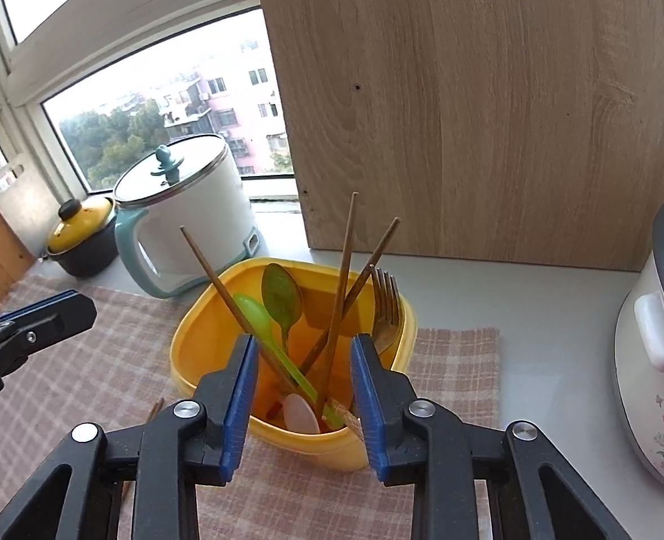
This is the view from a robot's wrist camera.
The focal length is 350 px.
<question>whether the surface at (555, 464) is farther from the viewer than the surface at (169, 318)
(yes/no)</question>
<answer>no</answer>
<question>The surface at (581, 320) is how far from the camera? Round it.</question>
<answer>31 centimetres.</answer>
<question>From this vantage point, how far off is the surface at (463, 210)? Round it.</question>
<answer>37 centimetres.</answer>
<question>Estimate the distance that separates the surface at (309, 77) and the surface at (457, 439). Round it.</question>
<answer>I'd say 35 centimetres.</answer>
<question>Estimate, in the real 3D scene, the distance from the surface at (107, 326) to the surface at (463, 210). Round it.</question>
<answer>Roughly 50 centimetres.</answer>
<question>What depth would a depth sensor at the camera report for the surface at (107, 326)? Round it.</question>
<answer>About 42 centimetres from the camera.</answer>
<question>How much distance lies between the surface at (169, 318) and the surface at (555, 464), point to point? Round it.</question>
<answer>Estimated: 44 centimetres.</answer>
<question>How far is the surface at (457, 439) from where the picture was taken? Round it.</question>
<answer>Close to 7 centimetres.</answer>
